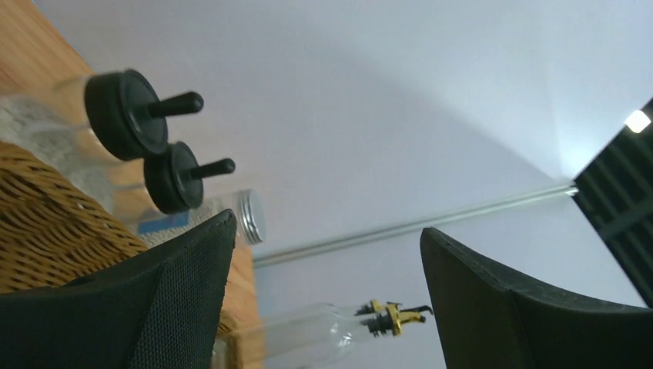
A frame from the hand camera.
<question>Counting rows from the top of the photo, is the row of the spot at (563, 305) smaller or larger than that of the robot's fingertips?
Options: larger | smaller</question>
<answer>larger</answer>
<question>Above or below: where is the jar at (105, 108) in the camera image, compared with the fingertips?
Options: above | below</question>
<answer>above</answer>
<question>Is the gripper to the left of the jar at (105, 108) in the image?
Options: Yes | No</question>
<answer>No</answer>
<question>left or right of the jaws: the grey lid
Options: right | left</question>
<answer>left</answer>
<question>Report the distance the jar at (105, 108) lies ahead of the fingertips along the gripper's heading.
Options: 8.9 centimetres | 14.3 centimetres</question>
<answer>8.9 centimetres</answer>
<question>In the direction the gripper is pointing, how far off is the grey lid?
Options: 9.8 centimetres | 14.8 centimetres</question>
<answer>9.8 centimetres</answer>
